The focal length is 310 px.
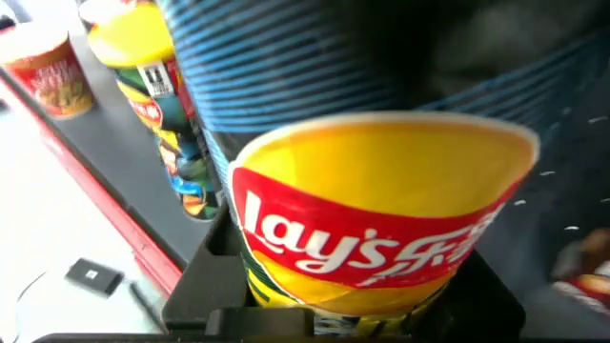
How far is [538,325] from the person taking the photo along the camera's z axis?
0.991ft

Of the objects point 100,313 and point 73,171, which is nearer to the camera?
point 73,171

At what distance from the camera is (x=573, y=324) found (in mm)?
303

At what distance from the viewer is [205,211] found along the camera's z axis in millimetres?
349

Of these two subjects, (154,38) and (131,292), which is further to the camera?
(131,292)

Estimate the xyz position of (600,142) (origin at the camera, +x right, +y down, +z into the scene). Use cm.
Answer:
(28.0, -2.6, 29.0)

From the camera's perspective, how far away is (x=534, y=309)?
31.1 centimetres

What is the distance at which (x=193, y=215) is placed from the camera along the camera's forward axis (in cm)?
35.7

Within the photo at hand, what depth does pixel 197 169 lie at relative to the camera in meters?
0.295

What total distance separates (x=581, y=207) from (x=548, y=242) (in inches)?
2.02

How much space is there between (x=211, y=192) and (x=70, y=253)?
3.936 ft

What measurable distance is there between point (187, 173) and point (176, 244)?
99mm

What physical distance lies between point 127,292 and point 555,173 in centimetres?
124.4

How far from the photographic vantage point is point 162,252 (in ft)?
1.109

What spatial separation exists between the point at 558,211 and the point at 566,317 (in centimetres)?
11.6

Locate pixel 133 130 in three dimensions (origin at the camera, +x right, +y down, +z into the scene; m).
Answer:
(-0.252, -0.060, 0.470)

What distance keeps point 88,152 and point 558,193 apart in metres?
0.594

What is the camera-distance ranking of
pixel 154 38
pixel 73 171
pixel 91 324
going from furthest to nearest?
pixel 91 324 > pixel 73 171 > pixel 154 38

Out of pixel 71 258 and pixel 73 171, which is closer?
pixel 73 171

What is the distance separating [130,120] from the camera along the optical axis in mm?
483

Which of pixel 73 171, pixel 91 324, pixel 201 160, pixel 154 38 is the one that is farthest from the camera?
pixel 91 324

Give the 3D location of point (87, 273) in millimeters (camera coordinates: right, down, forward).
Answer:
(-788, 383, 1145)

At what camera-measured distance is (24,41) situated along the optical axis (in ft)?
1.407
